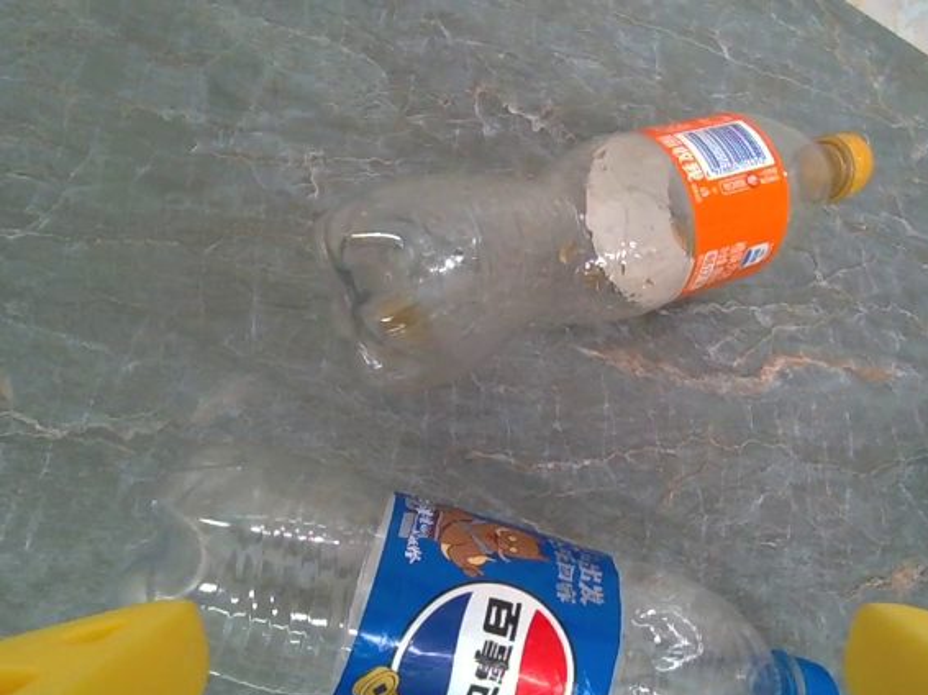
Question: If I crop a thin strip at a time from the left side, which of the orange-label bottle @ (656, 230) or the blue-label bottle @ (492, 640) stays in the picture longer?
Answer: the orange-label bottle

Question: Along the camera's left-right direction, which way would the blue-label bottle @ (492, 640) have to move to get closer to the orange-label bottle @ (656, 230): left or right?
Answer: right

Question: If each object's y is its pixel distance from the top edge of the image, which is nearer zero, the orange-label bottle @ (656, 230) or the blue-label bottle @ (492, 640)?
Answer: the orange-label bottle

